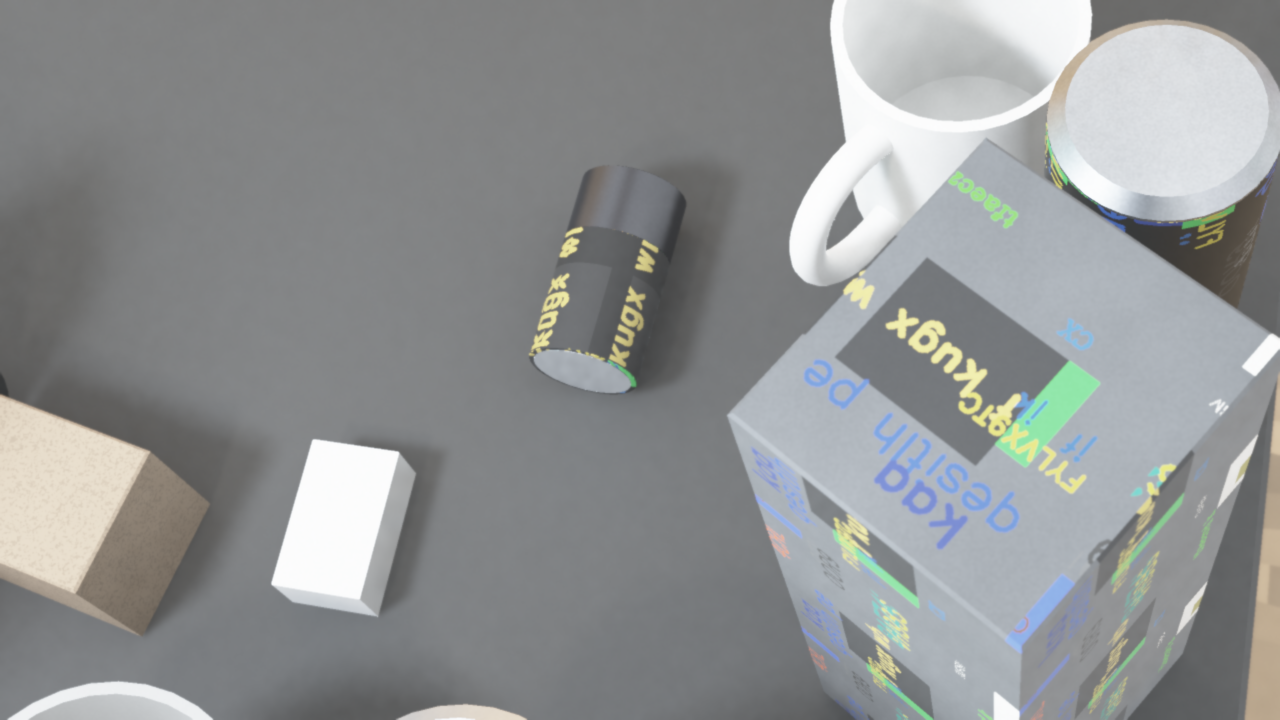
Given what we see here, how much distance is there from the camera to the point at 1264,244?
0.566 m

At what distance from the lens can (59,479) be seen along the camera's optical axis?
0.549 metres

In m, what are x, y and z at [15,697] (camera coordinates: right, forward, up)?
(-0.187, 0.577, -0.101)

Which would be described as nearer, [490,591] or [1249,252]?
[1249,252]

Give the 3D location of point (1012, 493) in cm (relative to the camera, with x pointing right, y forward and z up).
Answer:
(6.4, 32.9, -2.3)

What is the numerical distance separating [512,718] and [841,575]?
0.096 metres

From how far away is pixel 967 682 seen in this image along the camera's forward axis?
37.2 cm

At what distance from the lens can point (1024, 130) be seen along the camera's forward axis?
0.508 m

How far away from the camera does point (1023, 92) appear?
59.4 centimetres

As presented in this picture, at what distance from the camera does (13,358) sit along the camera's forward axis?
0.623 m

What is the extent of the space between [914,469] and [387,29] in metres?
0.366

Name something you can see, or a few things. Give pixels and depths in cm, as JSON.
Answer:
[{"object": "box", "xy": [1005, 459], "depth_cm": 33.1}, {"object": "mug", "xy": [933, 82], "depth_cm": 60.1}]

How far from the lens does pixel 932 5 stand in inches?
22.17

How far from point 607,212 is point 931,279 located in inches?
9.17

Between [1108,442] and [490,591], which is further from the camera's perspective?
[490,591]

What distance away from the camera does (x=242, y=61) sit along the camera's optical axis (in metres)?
0.654

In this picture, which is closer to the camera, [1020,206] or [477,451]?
[1020,206]

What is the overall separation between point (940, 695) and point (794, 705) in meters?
0.135
